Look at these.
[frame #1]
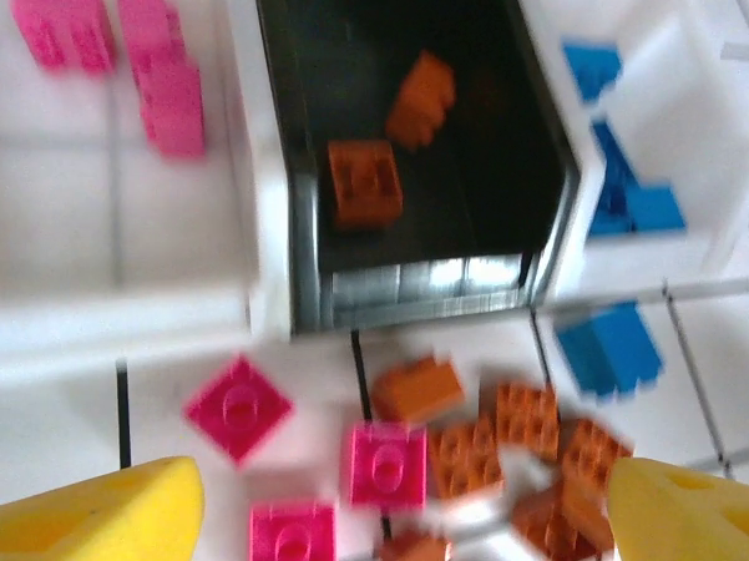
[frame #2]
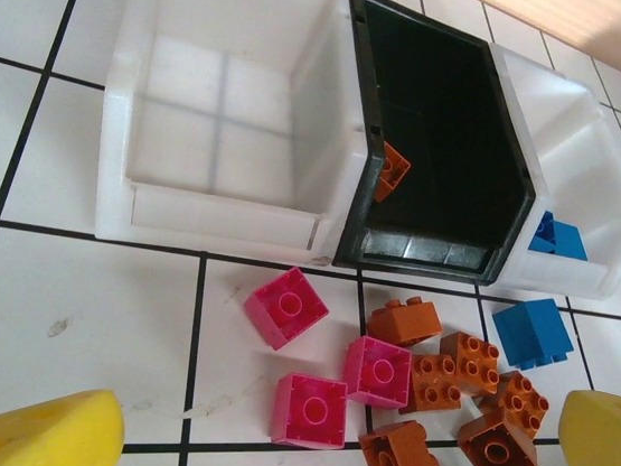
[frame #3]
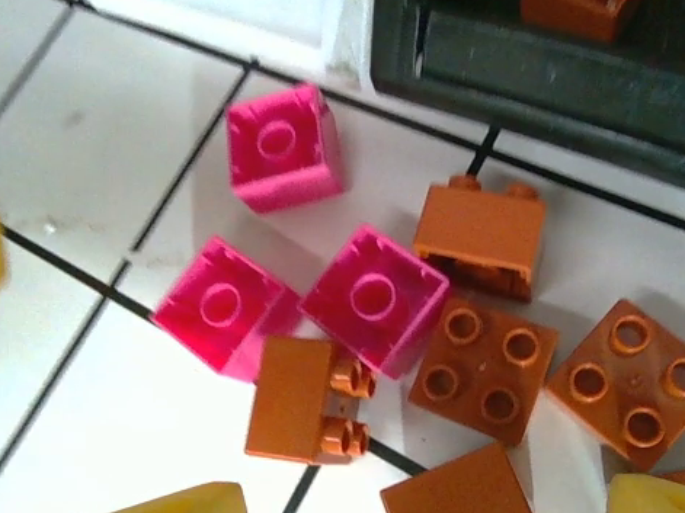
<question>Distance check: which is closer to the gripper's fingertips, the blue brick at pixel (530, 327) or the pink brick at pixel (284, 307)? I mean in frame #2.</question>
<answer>The pink brick</answer>
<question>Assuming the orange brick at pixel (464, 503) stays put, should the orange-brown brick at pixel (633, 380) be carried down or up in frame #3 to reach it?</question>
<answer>Down</answer>
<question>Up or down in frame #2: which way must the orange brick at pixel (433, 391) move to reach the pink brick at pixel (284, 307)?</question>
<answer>Up</answer>
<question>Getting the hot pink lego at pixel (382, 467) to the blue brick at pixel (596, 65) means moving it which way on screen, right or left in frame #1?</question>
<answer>Right</answer>
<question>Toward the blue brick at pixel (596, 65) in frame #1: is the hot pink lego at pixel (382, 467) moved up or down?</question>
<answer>Up</answer>
